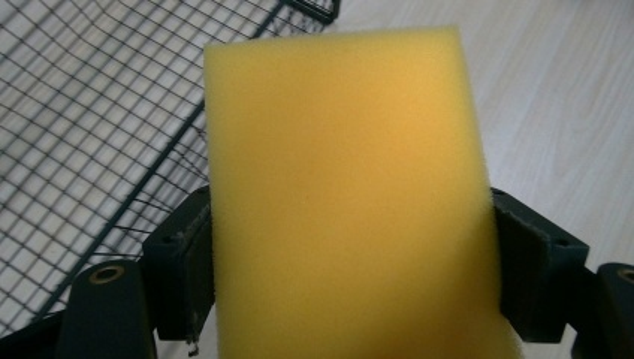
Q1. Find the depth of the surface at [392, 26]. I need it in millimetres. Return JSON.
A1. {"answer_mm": 244}

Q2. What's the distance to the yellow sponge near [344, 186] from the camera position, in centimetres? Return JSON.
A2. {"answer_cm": 7.7}

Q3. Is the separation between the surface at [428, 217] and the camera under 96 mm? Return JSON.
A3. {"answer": true}

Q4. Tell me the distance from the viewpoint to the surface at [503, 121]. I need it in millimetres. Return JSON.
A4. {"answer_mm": 227}

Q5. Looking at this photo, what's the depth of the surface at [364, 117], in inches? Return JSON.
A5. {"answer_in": 3.1}

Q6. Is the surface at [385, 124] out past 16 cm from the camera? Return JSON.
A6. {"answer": false}

